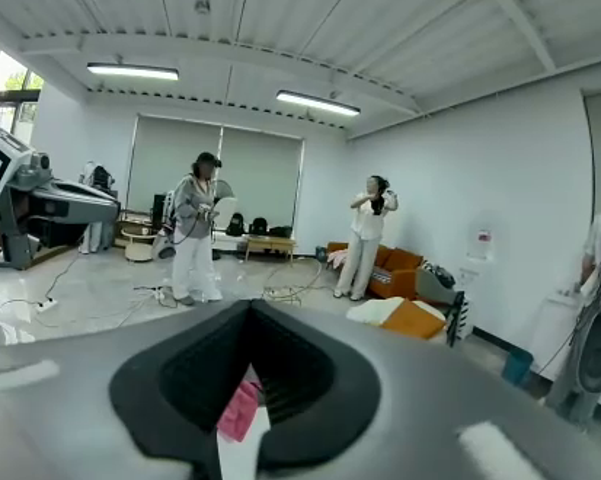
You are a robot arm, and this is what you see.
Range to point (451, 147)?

The camera is 273cm from point (451, 147).

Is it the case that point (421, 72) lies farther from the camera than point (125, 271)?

No.

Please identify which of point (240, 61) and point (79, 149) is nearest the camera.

Point (240, 61) sits closer.

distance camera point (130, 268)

Its depth is about 265cm.

